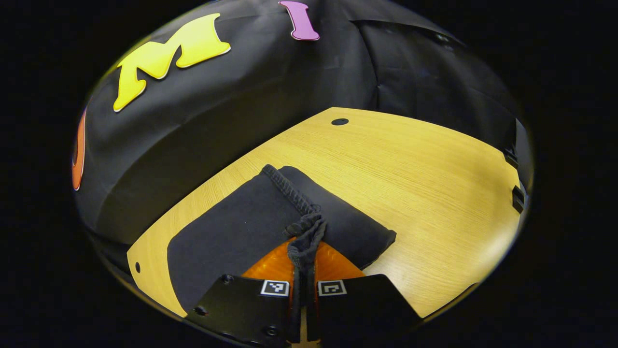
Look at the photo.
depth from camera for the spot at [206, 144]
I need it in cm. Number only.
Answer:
35.1
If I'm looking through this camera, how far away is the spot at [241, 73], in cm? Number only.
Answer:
31.2
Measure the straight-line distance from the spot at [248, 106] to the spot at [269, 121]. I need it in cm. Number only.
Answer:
9.6
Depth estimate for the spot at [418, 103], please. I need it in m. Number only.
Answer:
0.565
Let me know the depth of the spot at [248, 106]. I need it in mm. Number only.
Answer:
388
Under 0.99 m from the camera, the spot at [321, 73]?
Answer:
yes
